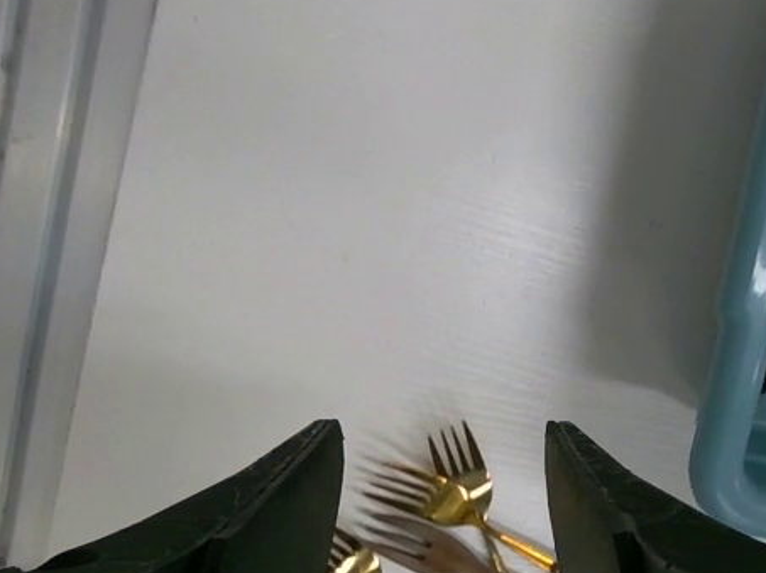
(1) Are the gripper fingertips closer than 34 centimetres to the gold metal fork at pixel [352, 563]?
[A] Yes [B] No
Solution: [A] Yes
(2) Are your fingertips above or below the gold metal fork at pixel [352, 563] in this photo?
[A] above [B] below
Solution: [A] above
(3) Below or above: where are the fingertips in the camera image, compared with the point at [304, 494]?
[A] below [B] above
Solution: [B] above
